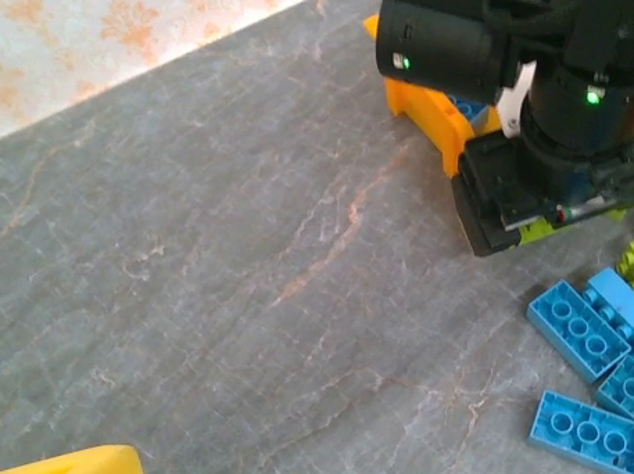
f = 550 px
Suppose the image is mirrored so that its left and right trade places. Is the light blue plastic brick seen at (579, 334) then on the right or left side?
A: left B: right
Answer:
A: left
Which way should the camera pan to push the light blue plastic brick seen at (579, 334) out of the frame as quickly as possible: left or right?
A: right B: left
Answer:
B: left
